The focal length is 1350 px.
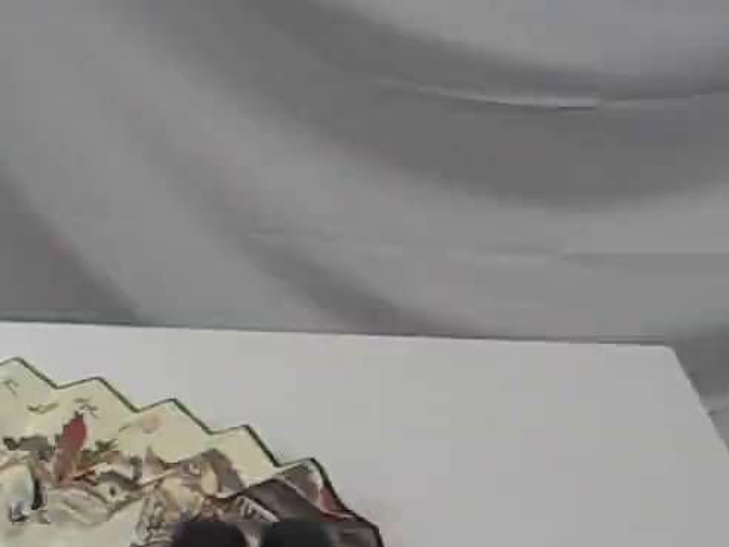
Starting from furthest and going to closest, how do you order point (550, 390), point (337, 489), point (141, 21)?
point (141, 21), point (550, 390), point (337, 489)

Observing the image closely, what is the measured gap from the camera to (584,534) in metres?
0.759

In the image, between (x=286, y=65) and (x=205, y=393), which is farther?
(x=286, y=65)

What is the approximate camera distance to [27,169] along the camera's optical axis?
1.556 m

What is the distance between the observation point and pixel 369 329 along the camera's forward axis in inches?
67.04

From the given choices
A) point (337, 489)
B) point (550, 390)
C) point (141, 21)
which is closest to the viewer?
point (337, 489)

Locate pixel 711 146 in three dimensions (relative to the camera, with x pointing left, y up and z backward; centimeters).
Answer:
(-40.1, 14.7, -161.3)

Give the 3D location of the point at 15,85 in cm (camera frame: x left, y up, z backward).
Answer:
(39.4, 21.3, -150.3)

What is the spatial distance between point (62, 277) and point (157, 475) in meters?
0.937

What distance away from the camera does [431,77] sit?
1.542 metres

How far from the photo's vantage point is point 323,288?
1.667m

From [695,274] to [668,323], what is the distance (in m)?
0.074

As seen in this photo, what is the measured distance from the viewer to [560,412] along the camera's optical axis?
85.7cm

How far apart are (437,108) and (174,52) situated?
1.010 feet

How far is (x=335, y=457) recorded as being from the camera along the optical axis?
0.789 metres

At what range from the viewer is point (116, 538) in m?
0.687

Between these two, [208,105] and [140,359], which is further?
[208,105]

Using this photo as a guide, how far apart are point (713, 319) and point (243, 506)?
3.734 ft

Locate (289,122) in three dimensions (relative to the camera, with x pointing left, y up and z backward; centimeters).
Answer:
(8.6, 17.4, -155.3)

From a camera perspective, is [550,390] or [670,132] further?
[670,132]

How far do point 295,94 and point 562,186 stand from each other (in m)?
0.338

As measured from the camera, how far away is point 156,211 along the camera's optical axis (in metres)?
1.595

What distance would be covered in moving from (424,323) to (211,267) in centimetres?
27.9
